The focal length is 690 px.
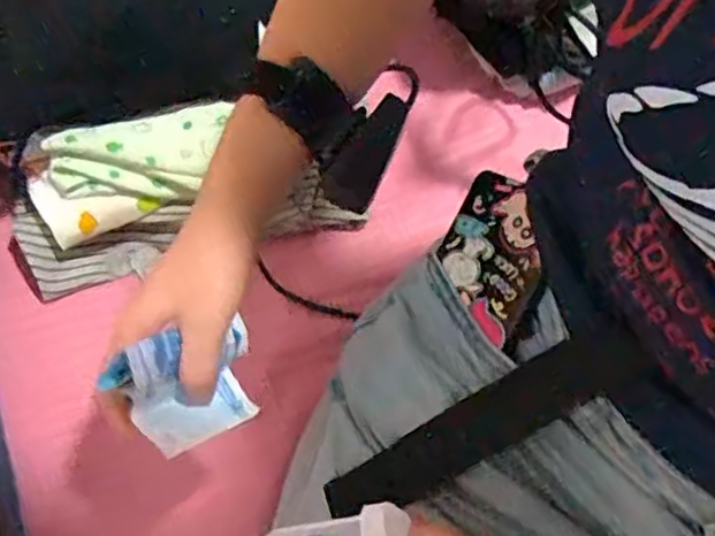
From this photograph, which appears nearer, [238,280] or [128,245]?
[238,280]

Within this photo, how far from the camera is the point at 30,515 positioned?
1.495 feet

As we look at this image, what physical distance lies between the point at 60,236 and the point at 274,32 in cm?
24.0

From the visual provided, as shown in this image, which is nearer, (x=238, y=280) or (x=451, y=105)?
(x=238, y=280)

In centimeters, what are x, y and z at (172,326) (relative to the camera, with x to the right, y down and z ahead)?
(-9.7, 3.1, 36.1)

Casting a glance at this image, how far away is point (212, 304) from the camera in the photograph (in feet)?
1.204

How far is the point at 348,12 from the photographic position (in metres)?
0.419

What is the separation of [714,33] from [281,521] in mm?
351

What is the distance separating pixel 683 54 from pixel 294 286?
0.383 meters

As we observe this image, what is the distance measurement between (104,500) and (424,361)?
0.248 m

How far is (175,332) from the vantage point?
0.360 m

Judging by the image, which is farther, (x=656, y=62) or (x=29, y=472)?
(x=29, y=472)

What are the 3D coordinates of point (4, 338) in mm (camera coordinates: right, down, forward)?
(-265, 53, 511)

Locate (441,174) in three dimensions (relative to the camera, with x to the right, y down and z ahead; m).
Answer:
(0.073, -0.082, 0.611)

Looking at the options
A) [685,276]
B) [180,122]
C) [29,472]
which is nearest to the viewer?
[685,276]

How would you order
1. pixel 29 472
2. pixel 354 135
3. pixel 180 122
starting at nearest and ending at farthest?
pixel 354 135, pixel 29 472, pixel 180 122

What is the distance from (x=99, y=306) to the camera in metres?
0.537

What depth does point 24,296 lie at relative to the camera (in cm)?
53.1

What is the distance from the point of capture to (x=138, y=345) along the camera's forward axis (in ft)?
1.135

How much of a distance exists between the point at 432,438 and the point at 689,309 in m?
0.157

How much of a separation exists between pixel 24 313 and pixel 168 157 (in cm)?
16.4

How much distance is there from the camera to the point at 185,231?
1.279 ft

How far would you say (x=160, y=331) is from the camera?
14.15 inches
